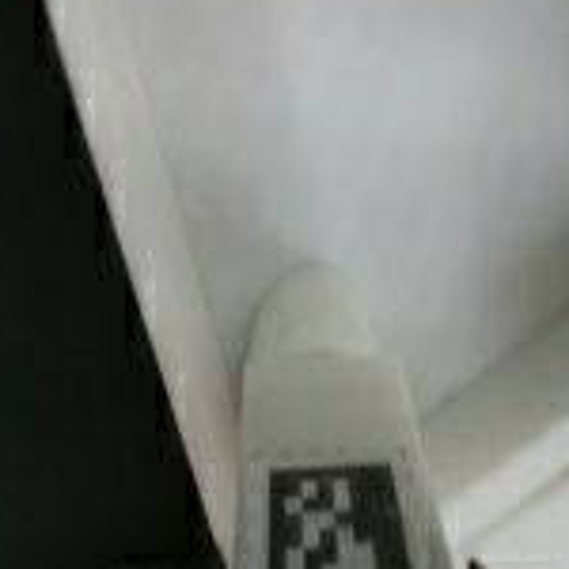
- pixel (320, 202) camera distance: 145 millimeters
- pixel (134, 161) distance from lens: 121 millimeters
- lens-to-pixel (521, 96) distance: 142 millimeters
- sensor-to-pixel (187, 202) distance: 144 millimeters
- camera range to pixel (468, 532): 132 millimeters
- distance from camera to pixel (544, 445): 130 millimeters
